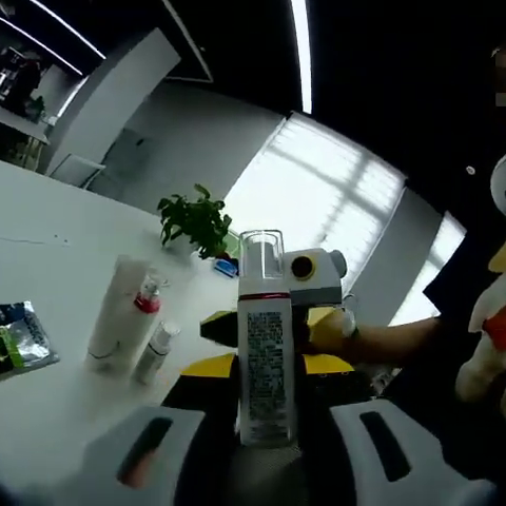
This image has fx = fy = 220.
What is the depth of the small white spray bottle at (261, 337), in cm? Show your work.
True size ≈ 2.5 cm
Edge pixels: (239, 338), (293, 337)
Size in the image = √((293 − 239)² + (338 − 337)²) = 54 px
Depth = focal length × true size / size in the image = 220 × 2.5 / 54 = 10.2 cm
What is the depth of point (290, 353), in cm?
9.6
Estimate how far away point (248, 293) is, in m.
0.107
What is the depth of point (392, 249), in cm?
218.3
